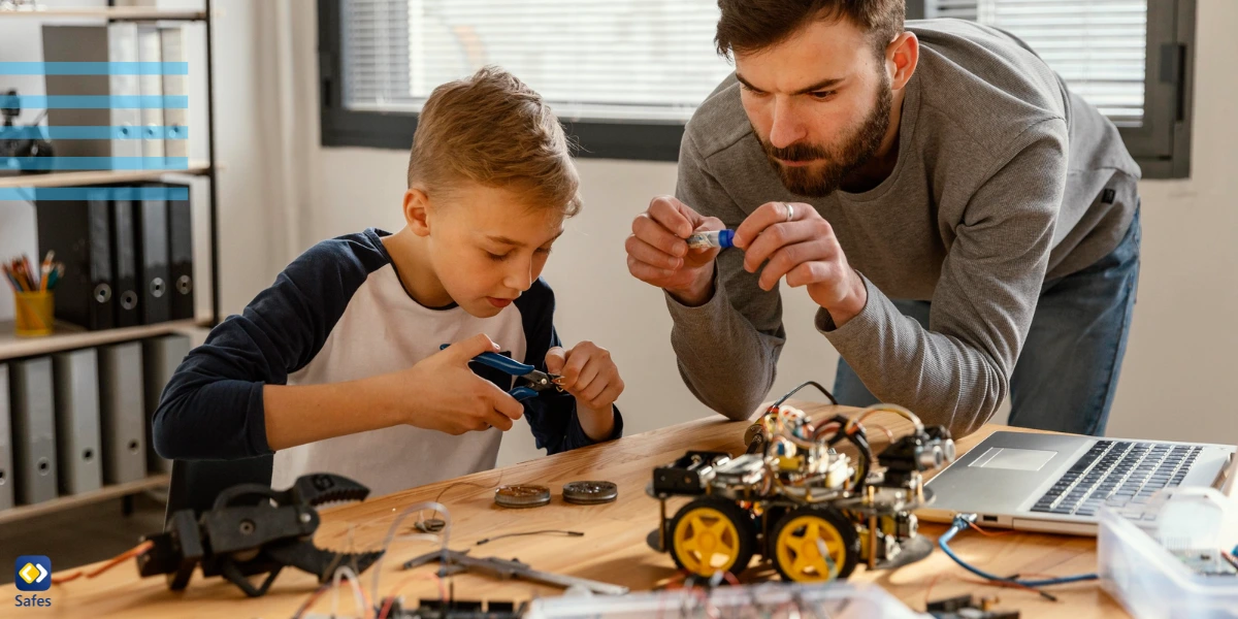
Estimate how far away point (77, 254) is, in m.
2.871
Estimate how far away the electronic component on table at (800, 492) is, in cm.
89.6
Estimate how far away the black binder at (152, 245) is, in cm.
292.8
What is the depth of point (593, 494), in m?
1.166
